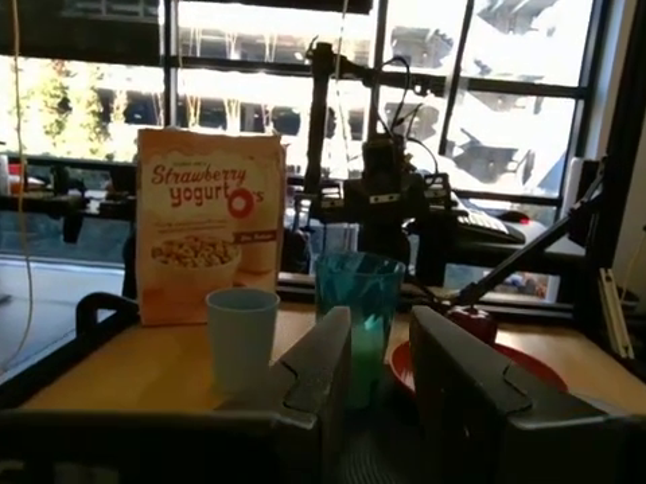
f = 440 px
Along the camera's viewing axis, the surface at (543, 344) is 2.1 ft out.
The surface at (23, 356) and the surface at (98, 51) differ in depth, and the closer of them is the surface at (23, 356).
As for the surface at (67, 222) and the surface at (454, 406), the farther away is the surface at (67, 222).
